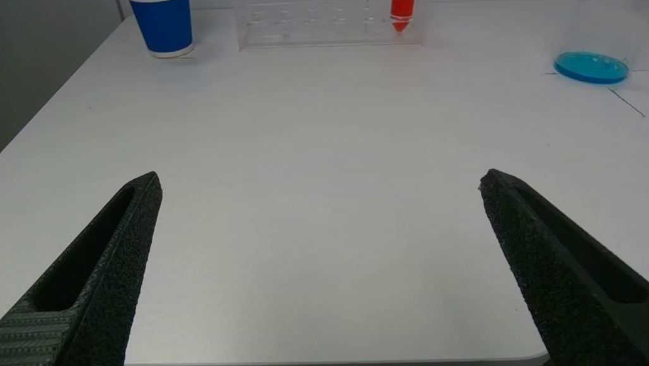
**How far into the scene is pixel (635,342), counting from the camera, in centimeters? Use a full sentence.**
Pixel (635,342) has a depth from the camera of 6.9 cm.

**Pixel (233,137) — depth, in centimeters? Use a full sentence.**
Along the camera's viewing axis, pixel (233,137) is 37.1 cm out.

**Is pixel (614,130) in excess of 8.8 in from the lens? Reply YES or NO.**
YES

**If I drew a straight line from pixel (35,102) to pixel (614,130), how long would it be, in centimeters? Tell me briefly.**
Straight-line distance, pixel (35,102) to pixel (614,130): 100.9 cm.

